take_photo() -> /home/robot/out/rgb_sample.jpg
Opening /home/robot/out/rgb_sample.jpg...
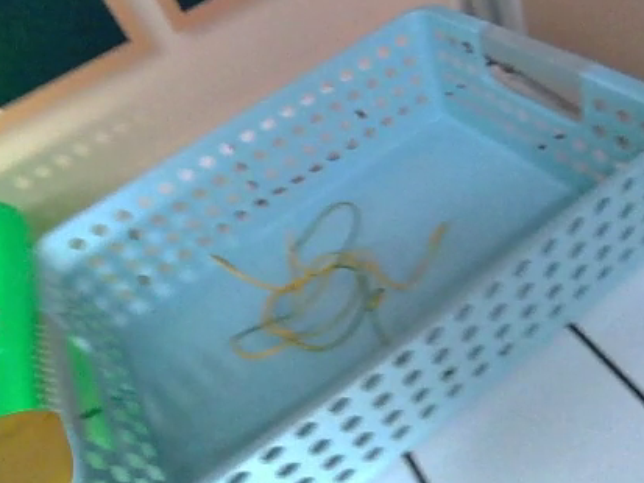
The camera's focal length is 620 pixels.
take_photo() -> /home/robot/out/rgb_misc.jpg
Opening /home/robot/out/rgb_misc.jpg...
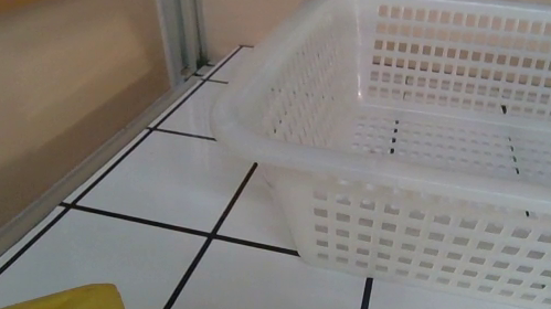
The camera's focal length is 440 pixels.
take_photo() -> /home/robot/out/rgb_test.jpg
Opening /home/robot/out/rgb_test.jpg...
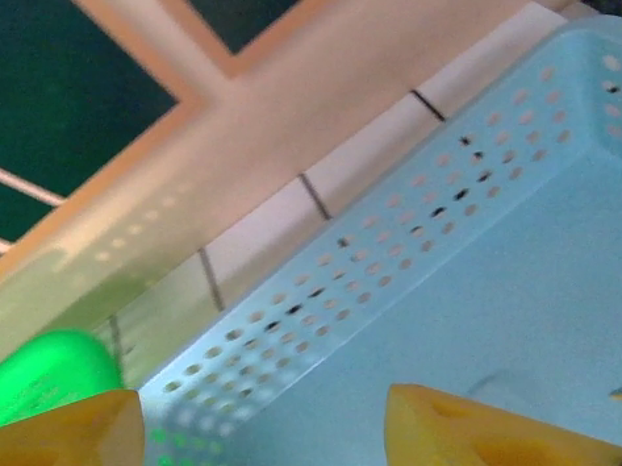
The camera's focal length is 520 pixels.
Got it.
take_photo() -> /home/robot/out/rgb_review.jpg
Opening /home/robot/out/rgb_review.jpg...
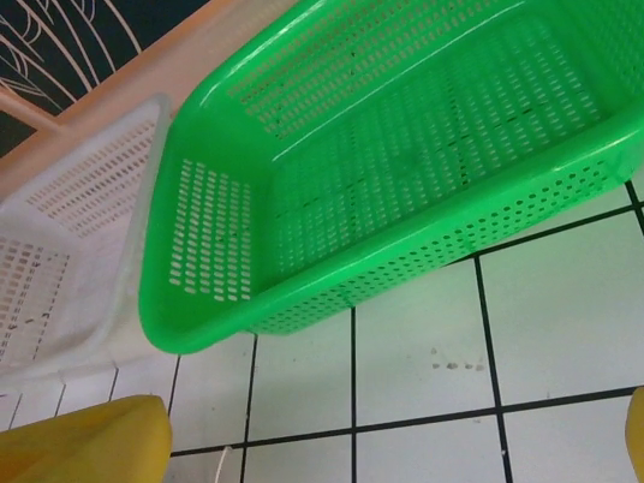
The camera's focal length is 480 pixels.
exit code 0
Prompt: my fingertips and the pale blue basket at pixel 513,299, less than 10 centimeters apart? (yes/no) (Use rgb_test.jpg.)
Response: no

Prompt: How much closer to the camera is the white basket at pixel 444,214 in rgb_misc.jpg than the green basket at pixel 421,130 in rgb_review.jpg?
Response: 19.7 centimeters

